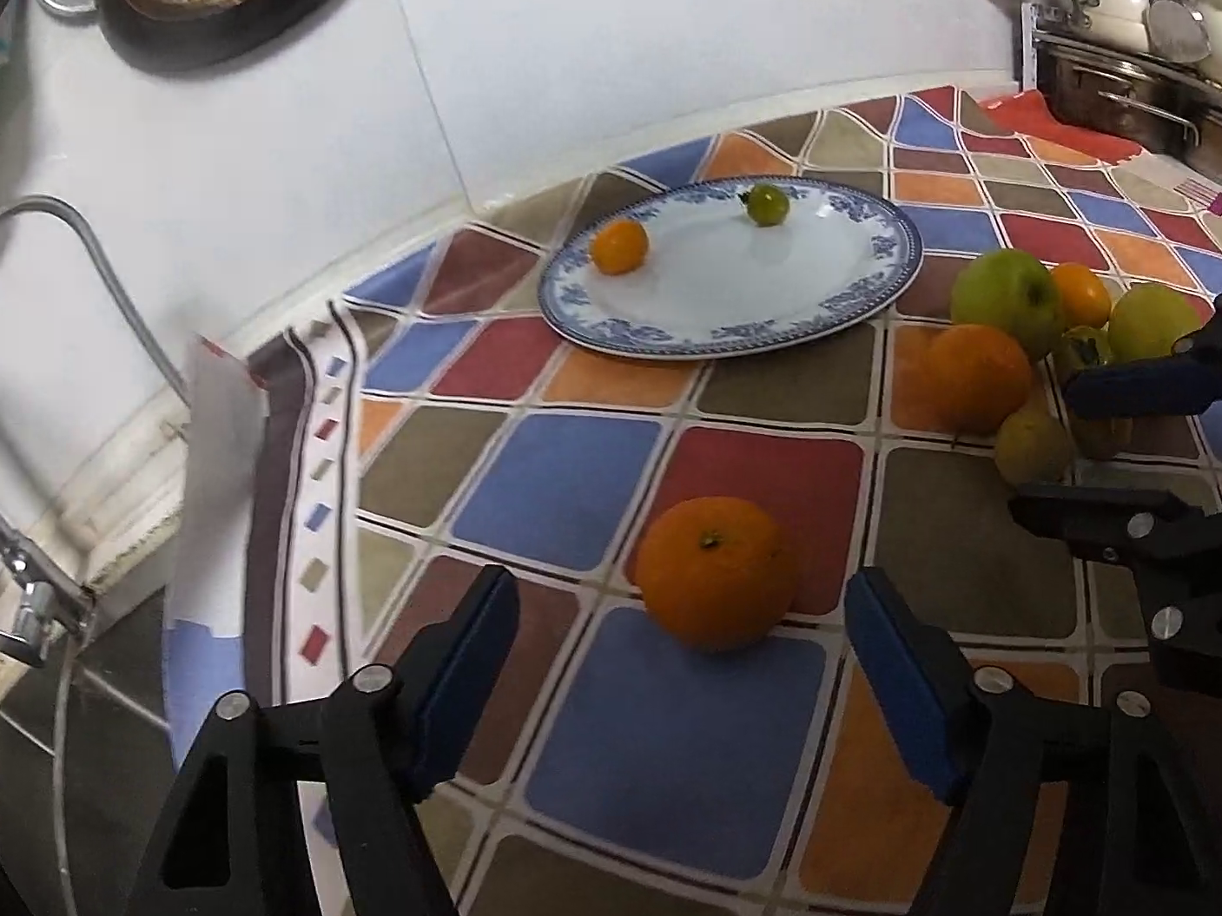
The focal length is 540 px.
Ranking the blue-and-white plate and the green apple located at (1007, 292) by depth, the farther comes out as the blue-and-white plate.
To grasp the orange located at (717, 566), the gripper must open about forty millimetres.
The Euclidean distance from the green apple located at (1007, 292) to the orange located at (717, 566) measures one hundred fifty millimetres.
